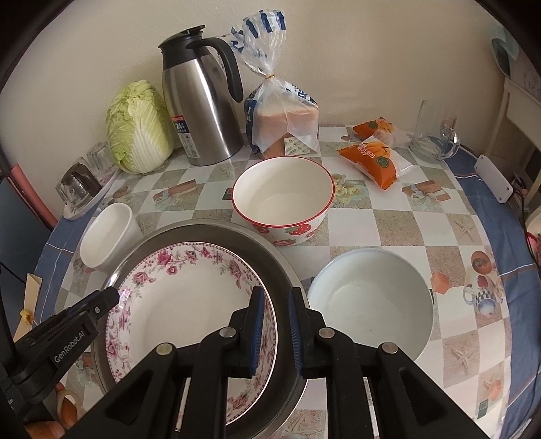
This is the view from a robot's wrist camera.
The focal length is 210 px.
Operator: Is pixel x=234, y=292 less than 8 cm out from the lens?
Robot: no
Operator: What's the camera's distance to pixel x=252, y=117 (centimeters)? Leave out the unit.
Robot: 28.8
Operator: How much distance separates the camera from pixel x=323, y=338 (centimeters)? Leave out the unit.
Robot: 7.4
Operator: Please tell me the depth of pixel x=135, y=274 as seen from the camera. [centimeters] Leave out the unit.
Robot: 18.7
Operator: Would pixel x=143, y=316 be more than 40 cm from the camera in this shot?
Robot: no
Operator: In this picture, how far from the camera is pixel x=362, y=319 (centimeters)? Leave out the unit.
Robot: 18.0
